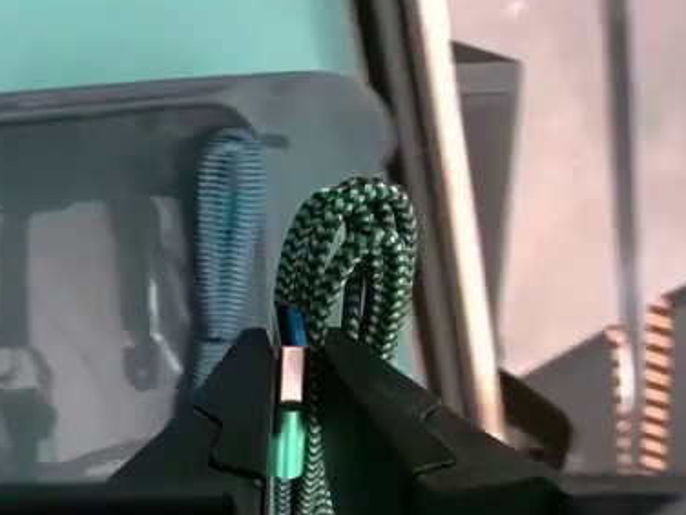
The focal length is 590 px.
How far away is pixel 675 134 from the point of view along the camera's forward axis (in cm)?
161.5

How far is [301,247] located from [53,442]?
171mm

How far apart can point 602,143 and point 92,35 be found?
58.74 inches

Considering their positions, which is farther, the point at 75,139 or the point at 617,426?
the point at 617,426

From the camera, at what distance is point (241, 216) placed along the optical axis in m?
0.218

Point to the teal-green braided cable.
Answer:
(342,274)

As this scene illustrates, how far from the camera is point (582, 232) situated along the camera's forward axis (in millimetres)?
1544

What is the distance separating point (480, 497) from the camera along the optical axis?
0.158 feet

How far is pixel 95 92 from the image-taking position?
0.647ft

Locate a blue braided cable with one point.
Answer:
[228,236]

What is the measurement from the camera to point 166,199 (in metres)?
0.218

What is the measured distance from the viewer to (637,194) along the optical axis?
1.602 meters

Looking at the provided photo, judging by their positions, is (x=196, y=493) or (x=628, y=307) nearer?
(x=196, y=493)

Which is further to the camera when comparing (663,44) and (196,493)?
(663,44)

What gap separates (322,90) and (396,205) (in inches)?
5.43

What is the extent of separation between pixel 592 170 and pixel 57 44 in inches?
58.61

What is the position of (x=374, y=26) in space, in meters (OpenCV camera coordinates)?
(0.012, -0.092, 0.239)

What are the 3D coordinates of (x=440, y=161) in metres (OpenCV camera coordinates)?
(0.040, -0.041, 0.263)

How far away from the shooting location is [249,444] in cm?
6.3
